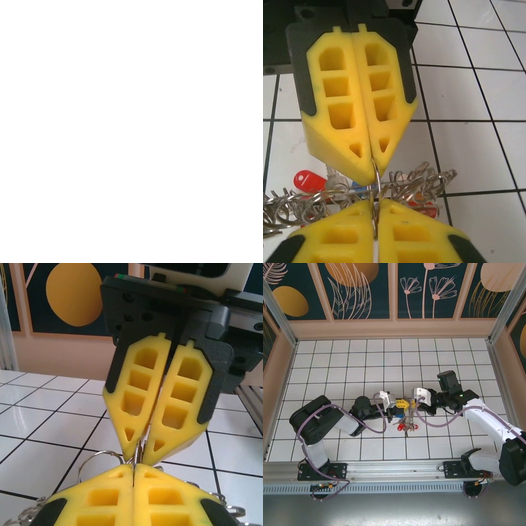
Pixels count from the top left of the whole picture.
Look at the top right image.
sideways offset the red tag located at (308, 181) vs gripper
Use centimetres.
Roughly 6.9 centimetres to the left for the red tag located at (308, 181).
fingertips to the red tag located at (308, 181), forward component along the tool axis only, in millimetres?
Around 116 millimetres to go.
